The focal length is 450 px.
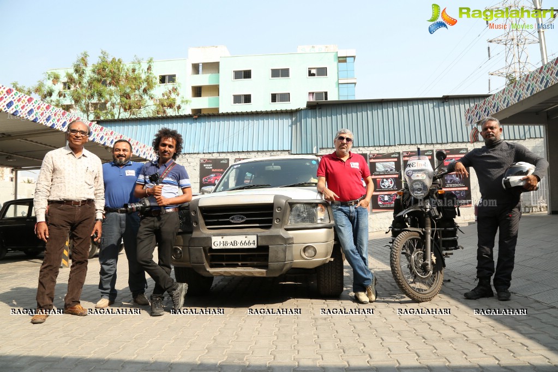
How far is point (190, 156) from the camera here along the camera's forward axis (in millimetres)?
20266

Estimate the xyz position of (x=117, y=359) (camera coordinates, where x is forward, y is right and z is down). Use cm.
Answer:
(338, -122, 131)

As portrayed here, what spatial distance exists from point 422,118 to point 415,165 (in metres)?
14.7

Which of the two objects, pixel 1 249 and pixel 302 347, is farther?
pixel 1 249

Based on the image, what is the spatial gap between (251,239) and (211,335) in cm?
115

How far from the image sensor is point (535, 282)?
221 inches

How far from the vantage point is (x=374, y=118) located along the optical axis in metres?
19.5

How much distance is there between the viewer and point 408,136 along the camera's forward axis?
1916 cm

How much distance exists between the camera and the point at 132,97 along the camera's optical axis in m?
33.3

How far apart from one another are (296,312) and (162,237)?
1.68 meters

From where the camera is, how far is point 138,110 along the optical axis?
33.9 meters

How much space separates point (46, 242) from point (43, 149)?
10429 millimetres

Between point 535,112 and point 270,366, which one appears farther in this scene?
point 535,112

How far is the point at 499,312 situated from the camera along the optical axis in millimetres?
4582

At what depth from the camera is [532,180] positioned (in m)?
4.86

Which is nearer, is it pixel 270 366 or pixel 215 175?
pixel 270 366

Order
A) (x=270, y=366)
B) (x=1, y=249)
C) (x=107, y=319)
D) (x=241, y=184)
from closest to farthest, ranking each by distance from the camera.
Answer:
(x=270, y=366)
(x=107, y=319)
(x=241, y=184)
(x=1, y=249)

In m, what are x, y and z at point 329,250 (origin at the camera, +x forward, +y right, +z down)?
(5.04, 0.57, 0.73)

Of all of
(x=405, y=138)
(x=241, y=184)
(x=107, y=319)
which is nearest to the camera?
(x=107, y=319)

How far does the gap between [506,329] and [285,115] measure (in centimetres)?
1695

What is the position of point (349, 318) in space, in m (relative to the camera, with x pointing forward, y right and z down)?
(4.61, 0.73, 1.36)

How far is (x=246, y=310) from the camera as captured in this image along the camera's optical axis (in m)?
5.16

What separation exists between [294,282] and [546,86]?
656 centimetres
